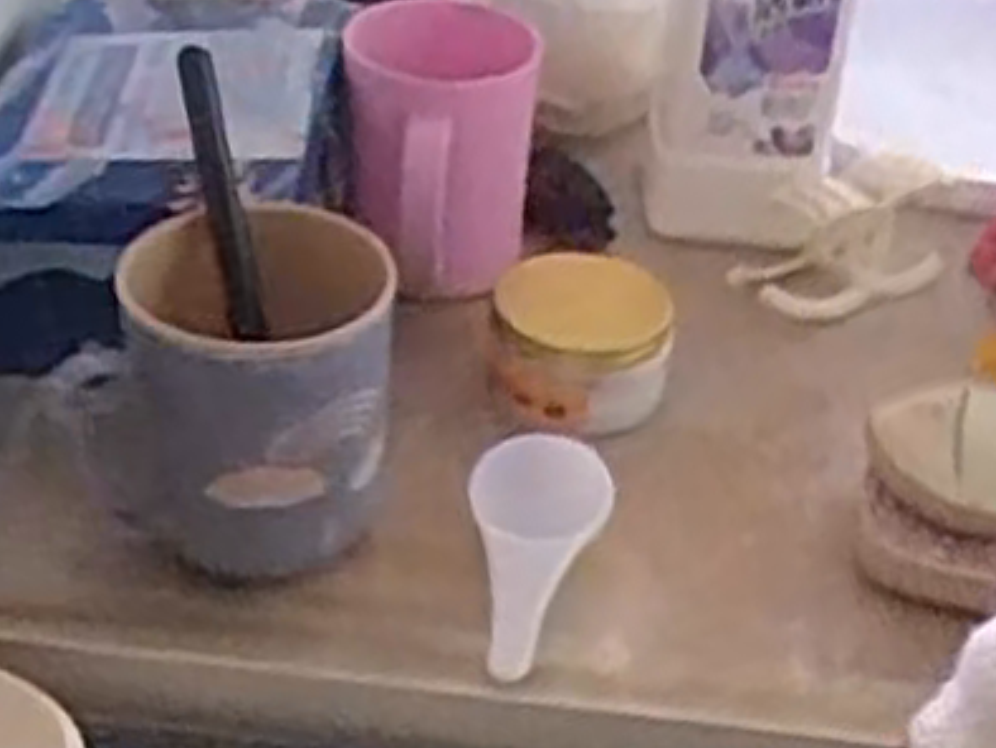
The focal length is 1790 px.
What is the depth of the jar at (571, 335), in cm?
70.7
